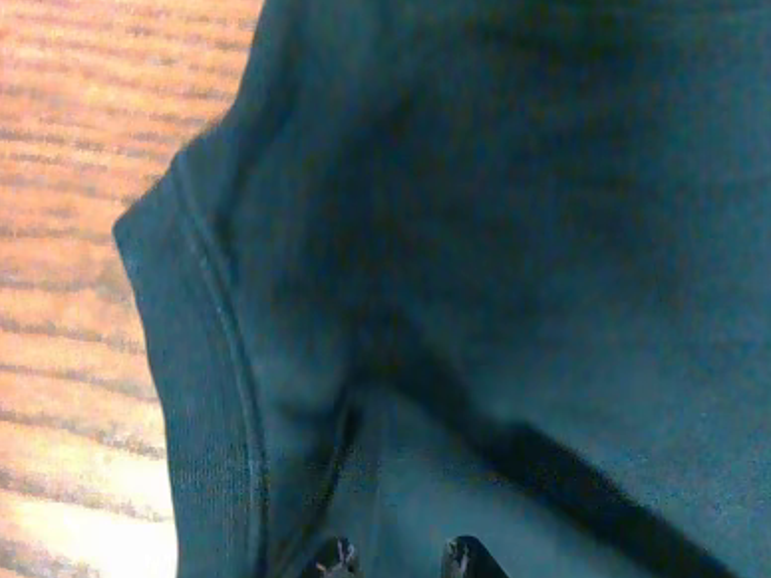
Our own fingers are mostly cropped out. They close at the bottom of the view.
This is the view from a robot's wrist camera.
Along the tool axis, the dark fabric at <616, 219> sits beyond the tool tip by 6.8 cm.
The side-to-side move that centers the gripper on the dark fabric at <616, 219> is 4.8 cm to the right.
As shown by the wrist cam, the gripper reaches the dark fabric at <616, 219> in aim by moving up.
